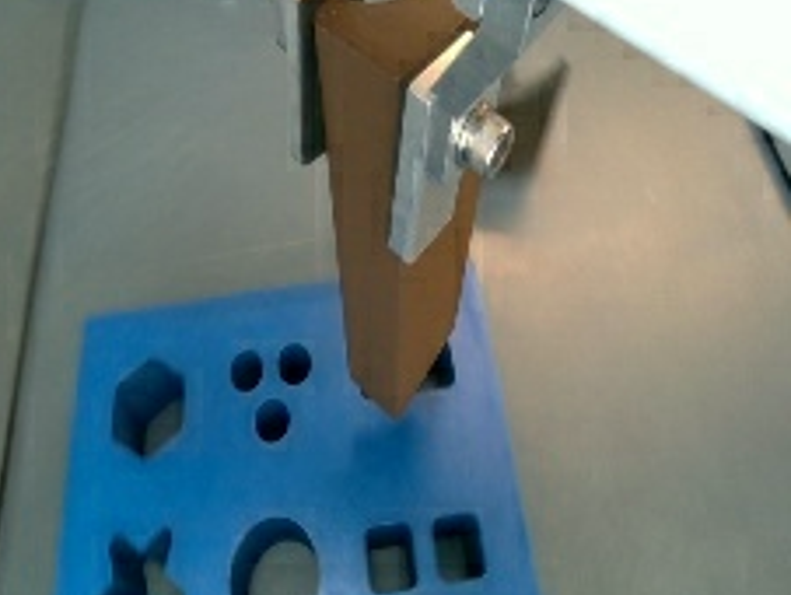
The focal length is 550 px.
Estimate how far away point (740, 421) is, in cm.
32.6
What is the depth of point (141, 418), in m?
0.333
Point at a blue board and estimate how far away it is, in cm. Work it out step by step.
Pixel: (253, 460)
Edge pixels: (68, 502), (519, 502)
Span in the image = 519 − 68 = 451 px
True span ≈ 22.8 cm
Distance from the camera = focal length × true span ÷ span in the image = 550 × 22.8 ÷ 451 = 27.8 cm
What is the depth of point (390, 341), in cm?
20.2
